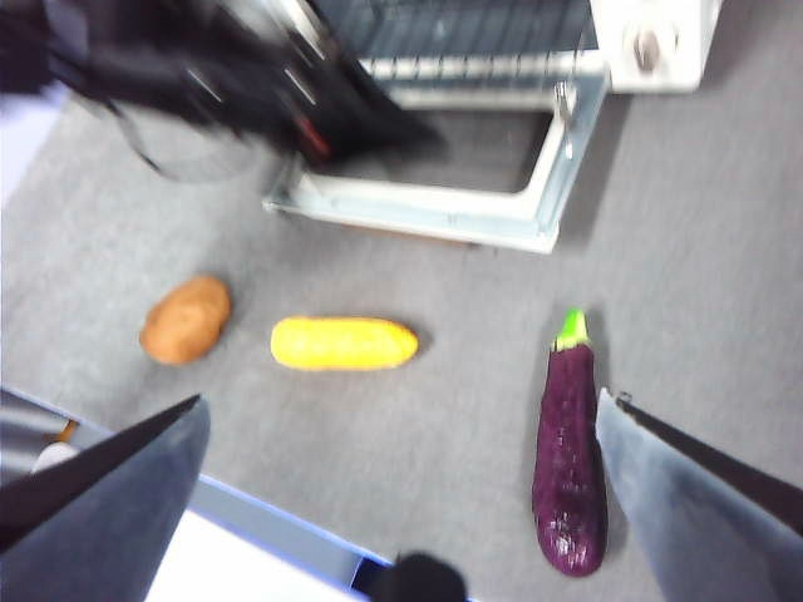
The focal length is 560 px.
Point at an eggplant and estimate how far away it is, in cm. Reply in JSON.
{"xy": [570, 508], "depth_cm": 34.3}
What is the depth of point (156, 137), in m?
0.739
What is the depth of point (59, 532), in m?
0.079
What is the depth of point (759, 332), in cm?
37.1
